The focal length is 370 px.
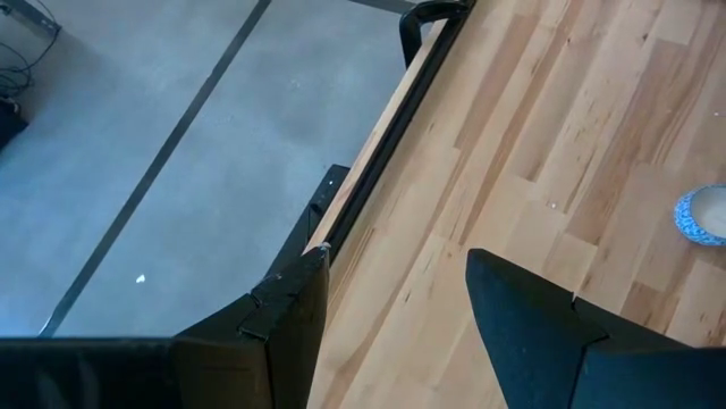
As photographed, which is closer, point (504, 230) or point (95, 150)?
point (504, 230)

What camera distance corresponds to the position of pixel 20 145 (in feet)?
6.75

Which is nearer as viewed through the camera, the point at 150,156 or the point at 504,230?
the point at 504,230

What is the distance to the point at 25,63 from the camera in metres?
2.24

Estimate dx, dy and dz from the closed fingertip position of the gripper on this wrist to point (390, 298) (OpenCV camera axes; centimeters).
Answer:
(2.2, 9.4, 34.9)

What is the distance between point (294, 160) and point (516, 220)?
4.113ft

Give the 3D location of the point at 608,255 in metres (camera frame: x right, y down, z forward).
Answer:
(0.277, 0.054, 0.414)

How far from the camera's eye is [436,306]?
444mm

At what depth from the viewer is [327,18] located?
1.78 m

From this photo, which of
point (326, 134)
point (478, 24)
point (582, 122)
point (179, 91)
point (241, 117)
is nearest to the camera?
point (582, 122)

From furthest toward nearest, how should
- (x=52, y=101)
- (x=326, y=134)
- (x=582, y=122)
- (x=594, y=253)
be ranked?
(x=52, y=101) → (x=326, y=134) → (x=582, y=122) → (x=594, y=253)

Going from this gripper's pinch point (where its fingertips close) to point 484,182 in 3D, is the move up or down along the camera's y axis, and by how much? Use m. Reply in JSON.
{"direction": "up", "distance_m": 0.052}

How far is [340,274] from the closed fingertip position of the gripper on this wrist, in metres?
0.38

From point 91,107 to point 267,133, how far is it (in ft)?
3.78

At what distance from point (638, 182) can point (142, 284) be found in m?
1.78

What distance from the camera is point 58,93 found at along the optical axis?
2.11 meters

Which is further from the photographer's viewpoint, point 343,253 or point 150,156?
point 150,156

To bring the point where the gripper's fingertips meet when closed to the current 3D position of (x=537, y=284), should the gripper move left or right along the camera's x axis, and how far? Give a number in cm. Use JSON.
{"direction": "right", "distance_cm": 2.8}

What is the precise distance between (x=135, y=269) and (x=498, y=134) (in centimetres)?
169.1

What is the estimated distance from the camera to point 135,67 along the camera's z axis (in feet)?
6.64

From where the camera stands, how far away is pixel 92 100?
6.658ft

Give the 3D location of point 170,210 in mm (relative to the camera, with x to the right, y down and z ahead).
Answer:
(-889, 14, 1669)

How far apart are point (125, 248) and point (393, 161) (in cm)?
164.5

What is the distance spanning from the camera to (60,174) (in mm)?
1914

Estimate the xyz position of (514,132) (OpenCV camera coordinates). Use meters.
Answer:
(0.197, -0.099, 0.482)

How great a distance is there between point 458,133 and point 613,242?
22.7cm

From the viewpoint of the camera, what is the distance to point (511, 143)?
0.48 m
